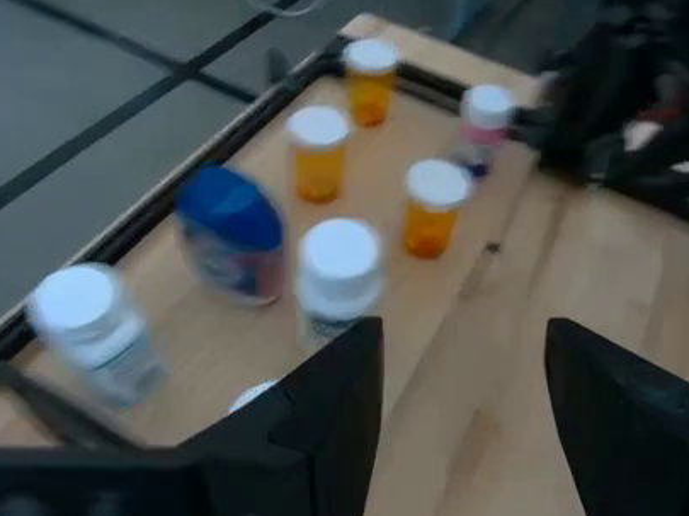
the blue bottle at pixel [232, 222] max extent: 95 millimetres.
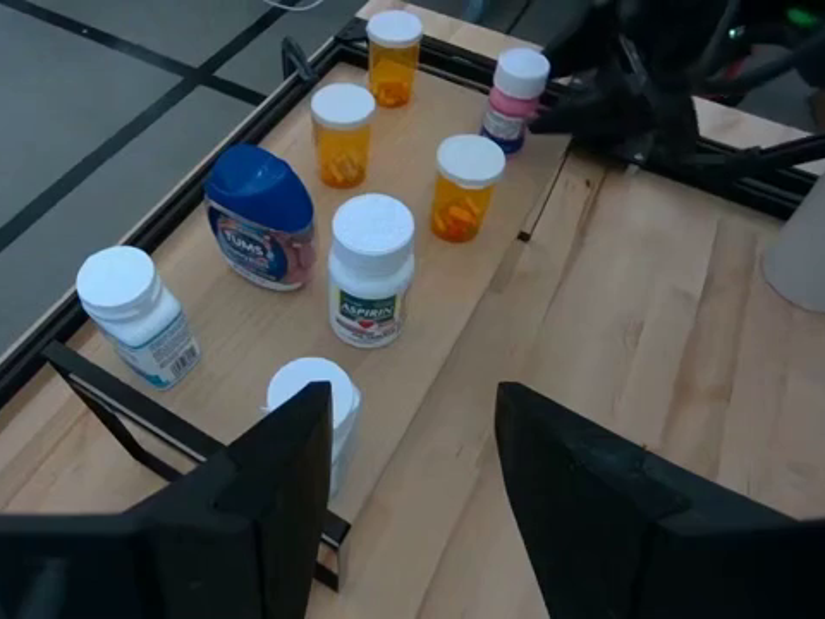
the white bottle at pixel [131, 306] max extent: 87 millimetres.
